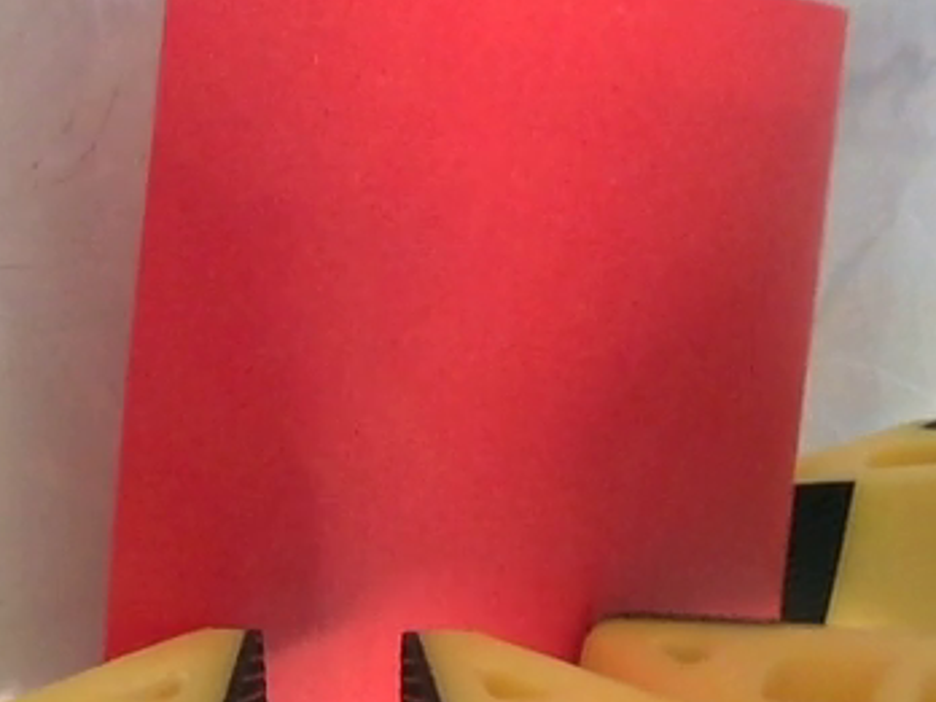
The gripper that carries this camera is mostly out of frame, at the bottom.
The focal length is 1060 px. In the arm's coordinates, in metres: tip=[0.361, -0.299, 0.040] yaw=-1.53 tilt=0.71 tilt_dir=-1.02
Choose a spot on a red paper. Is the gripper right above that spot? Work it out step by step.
Red paper: at (474, 281)
Going straight down, the gripper lands at: (247, 626)
Offset right in the image ≈ 0.026 m
Offset up in the image ≈ 0.032 m
Image right, in the arm's axes = (cos(yaw), sin(yaw)) = (cos(-1.53), sin(-1.53)) = (0.041, -0.999)
Image up, in the arm's axes = (-sin(yaw), cos(yaw)) = (0.999, 0.041)
Move = offset right × image right + offset up × image up = 0.026 × (0.041, -0.999) + 0.032 × (0.999, 0.041) = (0.033, -0.025) m
Target = tip + move = (0.361, -0.299) + (0.033, -0.025) = (0.394, -0.324) m
Distance to move = √(0.033² + (-0.025)²) = 0.041 m
Lined up (within 0.02 m)? 0.041 ≥ 0.02, so no
